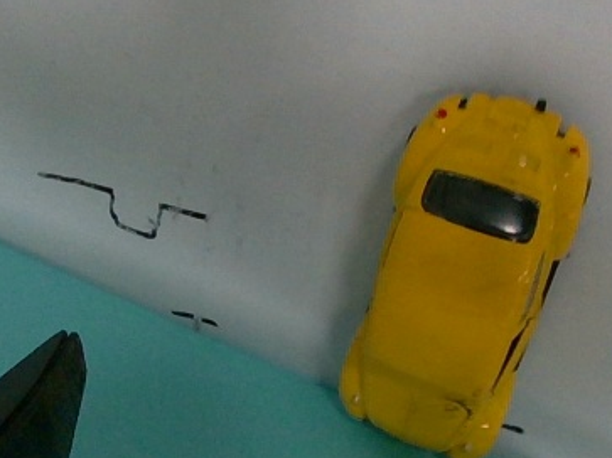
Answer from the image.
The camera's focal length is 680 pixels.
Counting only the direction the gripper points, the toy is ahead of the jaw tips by 0.05 meters.
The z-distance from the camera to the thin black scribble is 0.24 meters.
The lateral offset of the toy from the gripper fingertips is 0.03 meters to the right.
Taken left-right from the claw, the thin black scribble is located 0.07 meters to the left.
